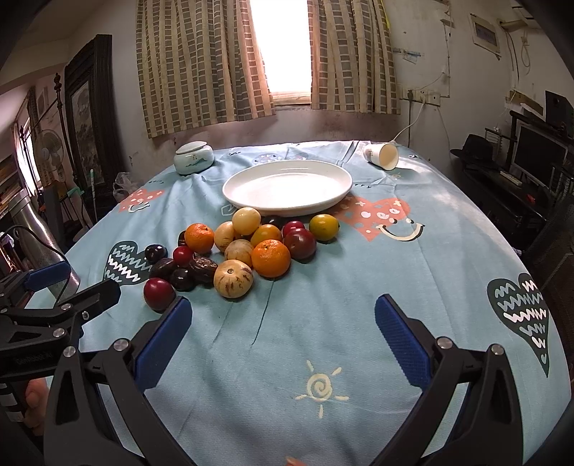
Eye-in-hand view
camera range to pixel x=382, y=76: 798 millimeters.
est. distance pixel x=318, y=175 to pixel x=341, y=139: 812 millimeters.
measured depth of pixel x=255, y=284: 256 millimeters.
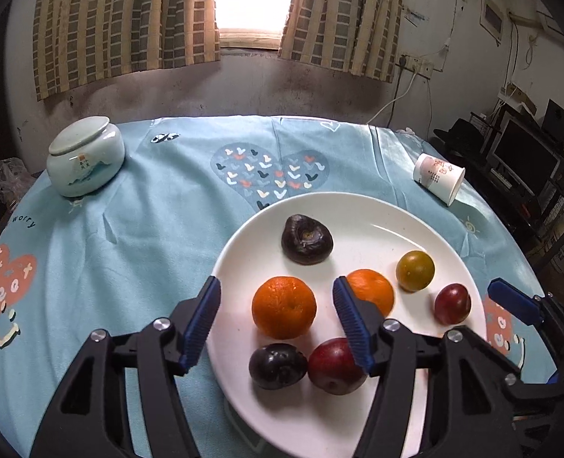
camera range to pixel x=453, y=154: 883 millimeters.
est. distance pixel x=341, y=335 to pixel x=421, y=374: 85 millimeters.
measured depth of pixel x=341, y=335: 164 millimeters.
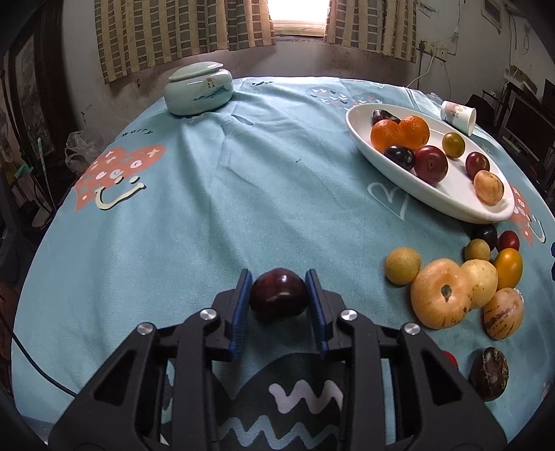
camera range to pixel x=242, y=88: 398 millimeters.
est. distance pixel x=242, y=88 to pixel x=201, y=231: 382 millimeters.
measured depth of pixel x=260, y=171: 204 millimeters.
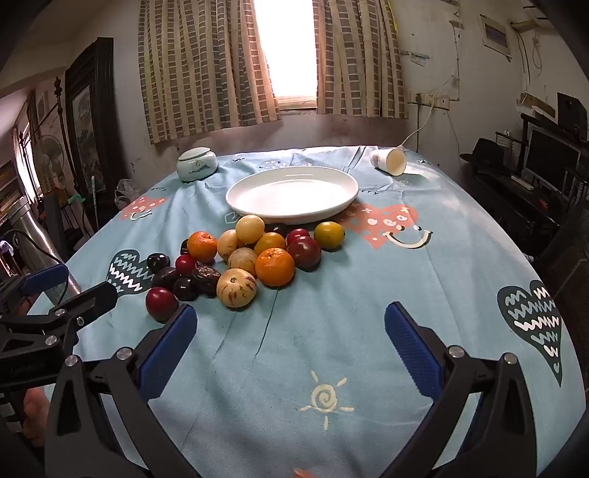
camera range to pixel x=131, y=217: 478 millimeters.
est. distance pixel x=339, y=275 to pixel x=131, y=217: 528 millimeters.
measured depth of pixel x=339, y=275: 268 millimeters.
